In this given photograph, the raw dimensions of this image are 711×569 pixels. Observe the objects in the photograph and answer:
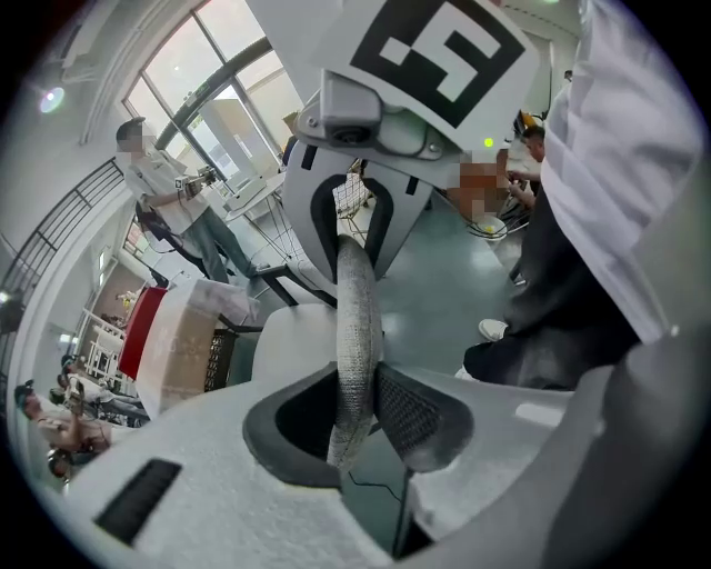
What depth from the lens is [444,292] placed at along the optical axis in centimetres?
88.8

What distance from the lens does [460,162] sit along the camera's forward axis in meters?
0.085

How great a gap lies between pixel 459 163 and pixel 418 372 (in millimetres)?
132

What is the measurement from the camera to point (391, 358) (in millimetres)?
804

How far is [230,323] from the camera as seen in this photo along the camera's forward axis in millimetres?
768

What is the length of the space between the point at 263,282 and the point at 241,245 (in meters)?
1.190

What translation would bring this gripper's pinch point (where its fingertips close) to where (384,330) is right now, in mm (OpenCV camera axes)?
(151, 226, 781)

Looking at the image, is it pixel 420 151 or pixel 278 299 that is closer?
pixel 420 151

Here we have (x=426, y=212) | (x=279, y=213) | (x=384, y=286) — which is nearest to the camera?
(x=384, y=286)

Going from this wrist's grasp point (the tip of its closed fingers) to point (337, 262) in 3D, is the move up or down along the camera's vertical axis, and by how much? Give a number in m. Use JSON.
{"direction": "up", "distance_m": 0.068}

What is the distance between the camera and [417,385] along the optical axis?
72 mm

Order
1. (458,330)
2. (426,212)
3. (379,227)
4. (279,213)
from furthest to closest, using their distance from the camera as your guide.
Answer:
1. (279,213)
2. (426,212)
3. (458,330)
4. (379,227)

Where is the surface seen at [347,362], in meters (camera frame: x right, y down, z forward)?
(-0.005, 0.051, 0.096)

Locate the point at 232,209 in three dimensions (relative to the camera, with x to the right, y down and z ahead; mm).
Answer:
(-768, -440, 865)

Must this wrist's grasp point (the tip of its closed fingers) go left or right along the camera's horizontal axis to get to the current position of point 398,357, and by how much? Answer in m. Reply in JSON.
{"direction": "right", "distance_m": 0.207}

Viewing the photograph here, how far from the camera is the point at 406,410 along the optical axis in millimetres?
70

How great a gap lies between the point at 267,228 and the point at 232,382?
1.908m

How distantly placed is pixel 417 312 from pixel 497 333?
0.448 meters

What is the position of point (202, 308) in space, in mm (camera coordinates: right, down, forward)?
(-641, 120, 554)

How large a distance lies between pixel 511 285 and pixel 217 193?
4.761 meters

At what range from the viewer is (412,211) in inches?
4.32

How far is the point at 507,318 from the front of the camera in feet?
2.296

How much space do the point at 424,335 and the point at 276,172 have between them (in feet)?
11.202

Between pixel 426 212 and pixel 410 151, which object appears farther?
pixel 426 212

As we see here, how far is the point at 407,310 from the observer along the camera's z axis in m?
0.908

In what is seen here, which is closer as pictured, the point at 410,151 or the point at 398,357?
the point at 410,151

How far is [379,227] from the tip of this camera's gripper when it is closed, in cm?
9.5
